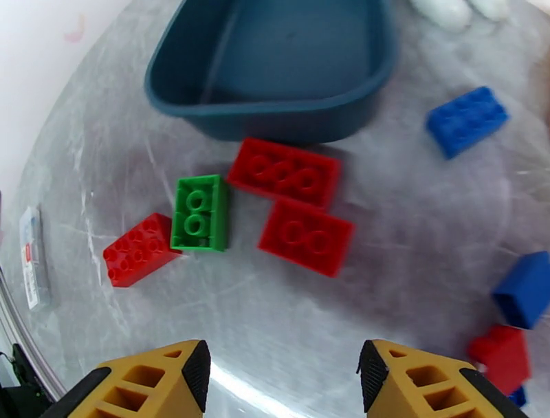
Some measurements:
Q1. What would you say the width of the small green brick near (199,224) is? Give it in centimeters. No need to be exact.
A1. 4 cm

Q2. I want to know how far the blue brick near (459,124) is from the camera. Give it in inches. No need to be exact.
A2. About 6 in from the camera.

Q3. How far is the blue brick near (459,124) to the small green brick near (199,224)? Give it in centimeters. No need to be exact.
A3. Estimated: 19 cm.

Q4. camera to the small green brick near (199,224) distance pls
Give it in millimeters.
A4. 186 mm.

